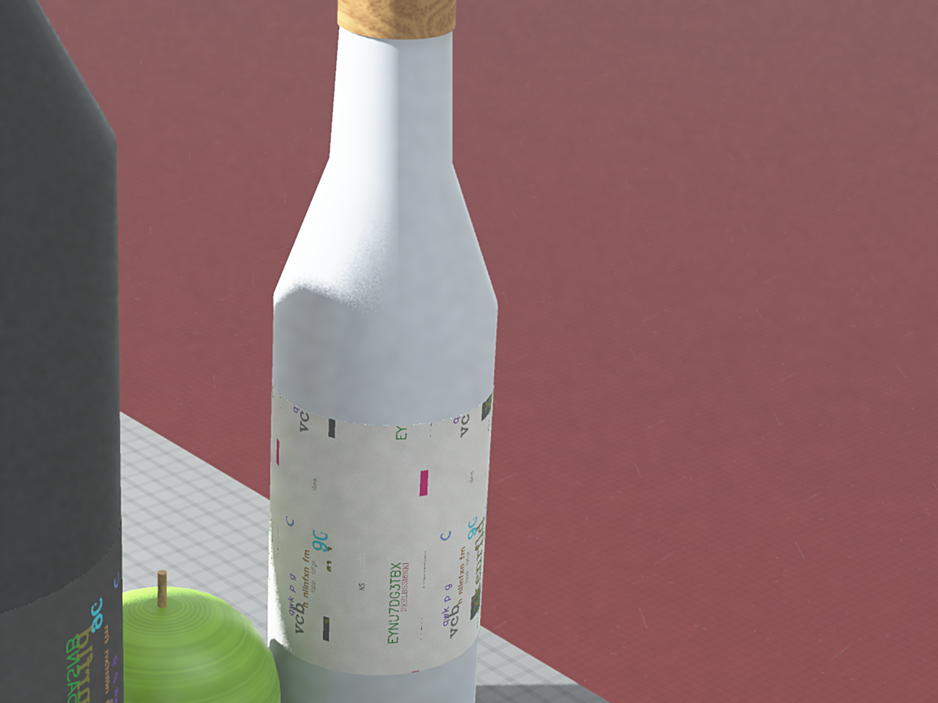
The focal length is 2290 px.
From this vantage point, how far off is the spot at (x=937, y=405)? 311.7cm
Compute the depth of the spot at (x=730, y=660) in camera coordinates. 246.0cm
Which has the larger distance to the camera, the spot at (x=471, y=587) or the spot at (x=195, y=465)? the spot at (x=195, y=465)
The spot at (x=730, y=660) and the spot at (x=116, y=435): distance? 207.4cm
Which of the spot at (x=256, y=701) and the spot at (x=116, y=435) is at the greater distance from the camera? the spot at (x=256, y=701)
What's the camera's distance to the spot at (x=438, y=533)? 61.3cm
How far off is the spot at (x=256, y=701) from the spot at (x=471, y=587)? 6.8cm
